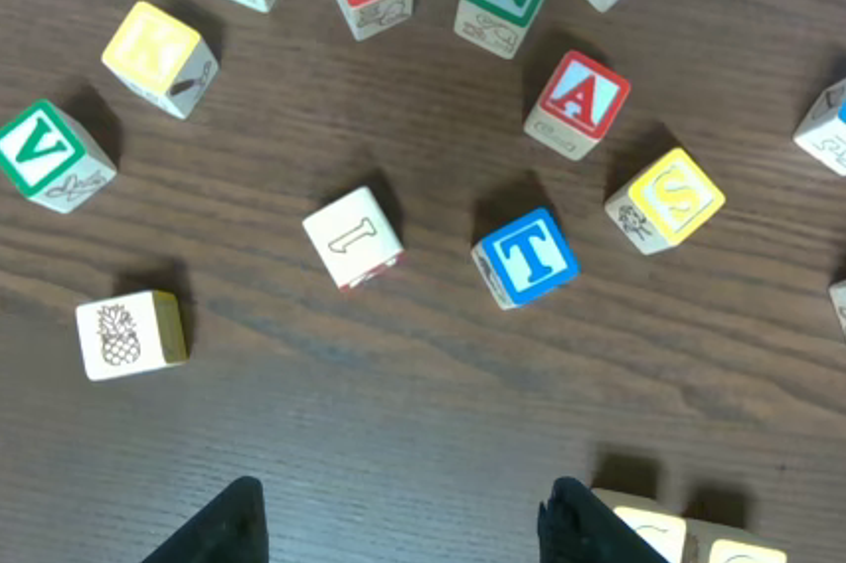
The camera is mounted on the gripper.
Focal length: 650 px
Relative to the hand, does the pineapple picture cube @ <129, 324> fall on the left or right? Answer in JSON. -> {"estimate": "left"}
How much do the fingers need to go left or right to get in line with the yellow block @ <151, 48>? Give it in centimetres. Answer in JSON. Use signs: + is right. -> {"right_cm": -9.9}
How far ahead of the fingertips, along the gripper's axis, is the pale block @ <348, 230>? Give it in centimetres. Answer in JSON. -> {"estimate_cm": 16.5}
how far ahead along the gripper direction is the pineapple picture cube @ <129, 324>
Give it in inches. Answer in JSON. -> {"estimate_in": 5.7}
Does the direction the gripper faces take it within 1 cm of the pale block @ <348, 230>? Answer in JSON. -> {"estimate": false}
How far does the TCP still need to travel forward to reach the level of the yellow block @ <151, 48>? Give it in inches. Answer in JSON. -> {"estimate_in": 7.9}
